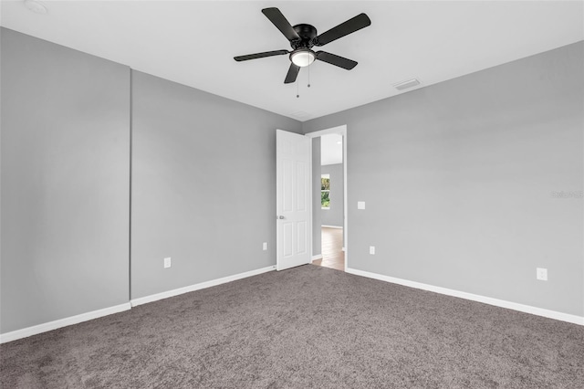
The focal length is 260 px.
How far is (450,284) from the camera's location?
3.32 meters

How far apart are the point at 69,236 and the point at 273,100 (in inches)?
119

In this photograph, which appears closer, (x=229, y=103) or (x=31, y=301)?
(x=31, y=301)

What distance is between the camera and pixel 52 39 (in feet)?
8.18

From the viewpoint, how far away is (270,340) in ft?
7.44

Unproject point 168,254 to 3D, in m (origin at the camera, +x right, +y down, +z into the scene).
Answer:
(-1.54, 0.74, 3.29)

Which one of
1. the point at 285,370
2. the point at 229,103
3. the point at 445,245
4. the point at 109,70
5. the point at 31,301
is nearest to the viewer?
the point at 285,370

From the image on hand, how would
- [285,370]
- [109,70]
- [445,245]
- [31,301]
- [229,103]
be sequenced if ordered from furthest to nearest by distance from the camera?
1. [229,103]
2. [445,245]
3. [109,70]
4. [31,301]
5. [285,370]

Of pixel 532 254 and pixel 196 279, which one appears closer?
pixel 532 254

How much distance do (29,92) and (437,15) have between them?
3.64 metres

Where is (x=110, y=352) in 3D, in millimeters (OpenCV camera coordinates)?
(-1428, 1248, 2084)

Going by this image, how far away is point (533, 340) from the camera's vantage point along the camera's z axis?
224 cm

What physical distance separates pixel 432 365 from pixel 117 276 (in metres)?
3.08

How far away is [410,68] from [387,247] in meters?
2.40

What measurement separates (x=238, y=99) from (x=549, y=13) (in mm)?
3434

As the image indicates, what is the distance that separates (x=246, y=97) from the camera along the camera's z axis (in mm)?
3918

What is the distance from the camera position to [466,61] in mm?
2908

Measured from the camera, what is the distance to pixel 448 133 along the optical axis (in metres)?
3.36

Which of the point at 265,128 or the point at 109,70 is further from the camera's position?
the point at 265,128

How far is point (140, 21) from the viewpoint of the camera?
7.36ft

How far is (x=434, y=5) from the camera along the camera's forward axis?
205 cm

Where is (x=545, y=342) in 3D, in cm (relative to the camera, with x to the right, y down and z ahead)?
(211, 123, 220)

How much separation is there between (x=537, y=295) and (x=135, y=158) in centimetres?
461
